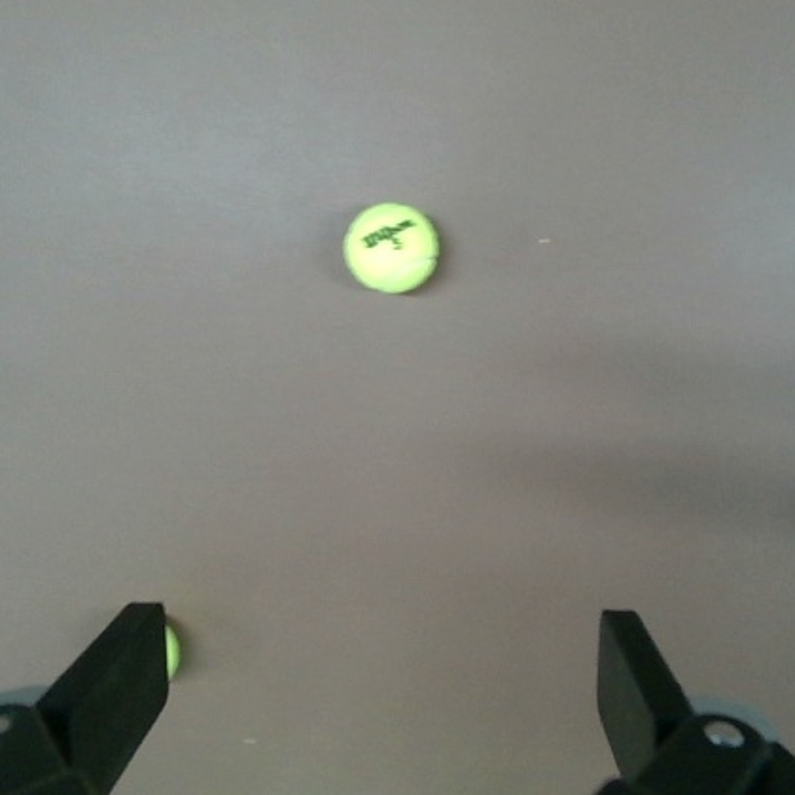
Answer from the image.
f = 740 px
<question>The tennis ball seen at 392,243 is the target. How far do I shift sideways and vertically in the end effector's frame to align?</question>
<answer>18 mm to the left / 125 mm up</answer>
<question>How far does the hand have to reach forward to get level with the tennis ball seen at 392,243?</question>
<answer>around 392 mm</answer>
